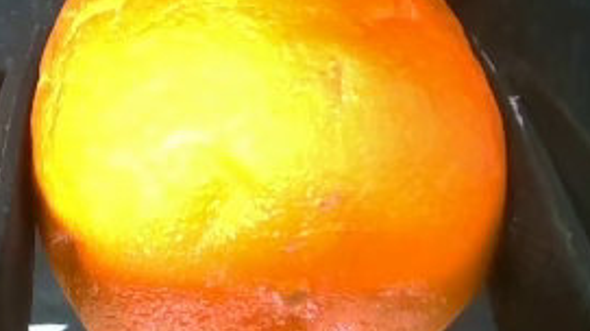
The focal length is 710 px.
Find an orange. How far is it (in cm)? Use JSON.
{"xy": [266, 140], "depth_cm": 7.9}
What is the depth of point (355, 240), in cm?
8.1
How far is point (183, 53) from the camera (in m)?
0.08
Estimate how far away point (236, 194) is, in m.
0.08
